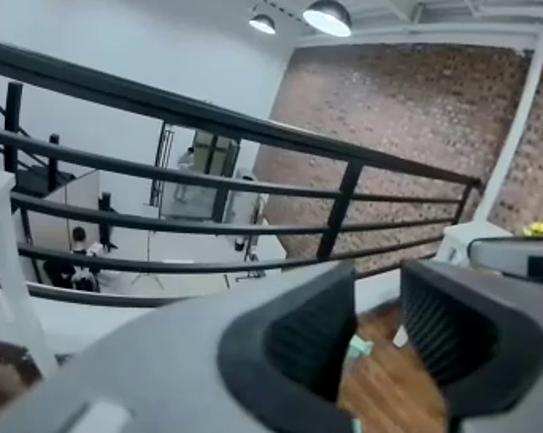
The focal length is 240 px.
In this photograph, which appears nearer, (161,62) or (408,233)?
(408,233)

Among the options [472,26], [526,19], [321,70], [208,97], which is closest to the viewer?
[526,19]

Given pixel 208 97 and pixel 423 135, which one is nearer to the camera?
pixel 423 135

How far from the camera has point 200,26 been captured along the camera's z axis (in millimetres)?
4224

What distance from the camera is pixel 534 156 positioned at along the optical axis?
112.4 centimetres

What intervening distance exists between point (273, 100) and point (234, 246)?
11.854 ft

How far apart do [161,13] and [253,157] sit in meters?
3.916

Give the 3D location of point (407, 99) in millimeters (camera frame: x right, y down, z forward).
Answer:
(1591, -1400, 2327)

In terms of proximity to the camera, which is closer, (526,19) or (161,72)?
(526,19)

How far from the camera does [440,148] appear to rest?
1.983 metres

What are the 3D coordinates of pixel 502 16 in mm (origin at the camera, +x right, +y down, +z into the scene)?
(2107, -1875, 1005)

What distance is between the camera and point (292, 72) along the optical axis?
5.141 metres

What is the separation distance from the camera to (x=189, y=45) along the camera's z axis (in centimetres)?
440.6

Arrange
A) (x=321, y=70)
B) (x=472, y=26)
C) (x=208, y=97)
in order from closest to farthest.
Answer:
(x=472, y=26)
(x=321, y=70)
(x=208, y=97)

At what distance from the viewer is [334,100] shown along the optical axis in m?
3.660

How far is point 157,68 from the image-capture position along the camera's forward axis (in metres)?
4.490

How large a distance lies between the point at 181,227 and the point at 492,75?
2.735 metres

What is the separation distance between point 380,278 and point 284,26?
5.745 meters

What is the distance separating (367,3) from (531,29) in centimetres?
265.7

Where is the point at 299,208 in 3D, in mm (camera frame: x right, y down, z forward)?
(495, -136, 4507)

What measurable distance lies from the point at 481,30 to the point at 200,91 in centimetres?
535.7

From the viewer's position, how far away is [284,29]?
4.662m

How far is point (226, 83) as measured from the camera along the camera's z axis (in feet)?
16.706
